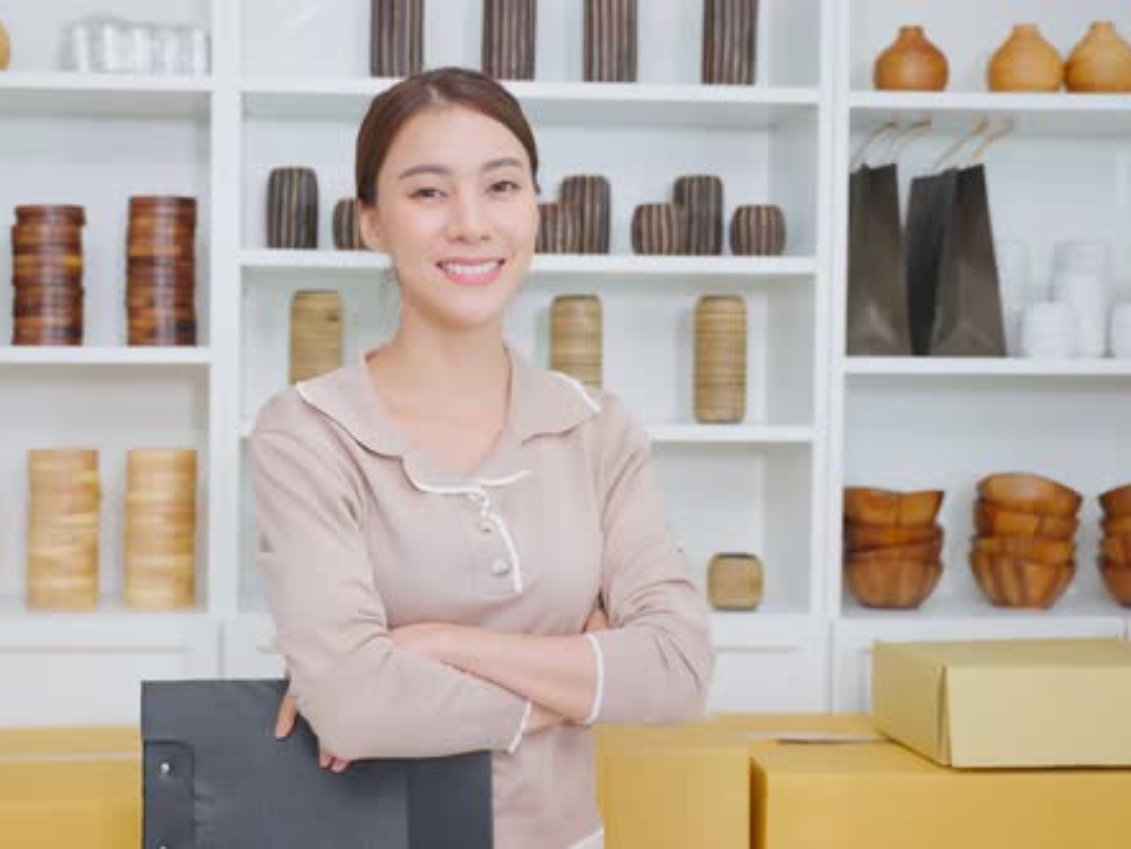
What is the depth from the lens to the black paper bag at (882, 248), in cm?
312.7
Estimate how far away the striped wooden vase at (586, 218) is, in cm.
302.5
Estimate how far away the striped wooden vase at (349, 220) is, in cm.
300.2
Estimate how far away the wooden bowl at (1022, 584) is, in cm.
310.0
